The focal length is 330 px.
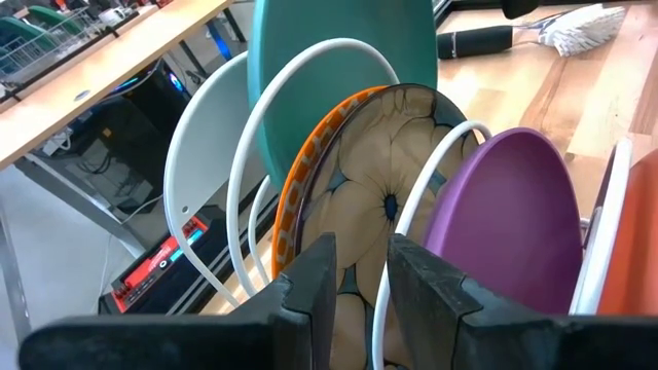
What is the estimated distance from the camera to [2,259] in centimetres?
223.1

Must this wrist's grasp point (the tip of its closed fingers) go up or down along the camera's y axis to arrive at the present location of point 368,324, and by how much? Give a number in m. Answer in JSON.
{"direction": "down", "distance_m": 0.070}

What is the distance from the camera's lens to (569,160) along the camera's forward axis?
13.67 inches

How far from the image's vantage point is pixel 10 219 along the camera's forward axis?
8.491ft

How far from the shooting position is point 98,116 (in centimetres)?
177.3

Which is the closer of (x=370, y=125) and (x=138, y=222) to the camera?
(x=370, y=125)

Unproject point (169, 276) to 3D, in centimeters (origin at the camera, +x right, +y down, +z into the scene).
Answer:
(-53.8, 29.4, 109.3)

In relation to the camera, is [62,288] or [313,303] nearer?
[313,303]

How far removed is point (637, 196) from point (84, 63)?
2.245m

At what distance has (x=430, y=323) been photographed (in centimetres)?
7.0

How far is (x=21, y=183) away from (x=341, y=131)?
3.943m

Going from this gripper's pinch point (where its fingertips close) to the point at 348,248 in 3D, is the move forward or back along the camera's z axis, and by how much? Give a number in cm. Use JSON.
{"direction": "forward", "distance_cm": 9.7}

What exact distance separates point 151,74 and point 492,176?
2382mm

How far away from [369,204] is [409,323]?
14.0cm

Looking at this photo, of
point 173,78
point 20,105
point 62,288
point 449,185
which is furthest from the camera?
point 173,78

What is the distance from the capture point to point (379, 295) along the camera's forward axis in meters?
0.155

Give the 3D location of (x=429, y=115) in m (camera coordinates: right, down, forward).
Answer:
(0.072, -0.054, 0.246)

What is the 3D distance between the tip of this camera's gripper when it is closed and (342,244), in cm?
9.5

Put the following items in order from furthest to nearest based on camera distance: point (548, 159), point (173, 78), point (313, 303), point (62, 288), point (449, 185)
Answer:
1. point (173, 78)
2. point (62, 288)
3. point (548, 159)
4. point (449, 185)
5. point (313, 303)

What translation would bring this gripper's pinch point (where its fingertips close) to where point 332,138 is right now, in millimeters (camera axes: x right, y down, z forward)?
(-10, -46, 71)

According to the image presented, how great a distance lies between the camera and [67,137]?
1.670m

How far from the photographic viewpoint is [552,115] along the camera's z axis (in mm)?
392

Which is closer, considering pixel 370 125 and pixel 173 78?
pixel 370 125

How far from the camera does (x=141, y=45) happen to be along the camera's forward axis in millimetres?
1591

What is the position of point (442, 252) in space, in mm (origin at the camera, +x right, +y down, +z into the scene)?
(48, 28, 144)

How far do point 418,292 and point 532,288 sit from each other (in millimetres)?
202

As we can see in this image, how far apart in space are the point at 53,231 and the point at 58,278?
0.531 meters
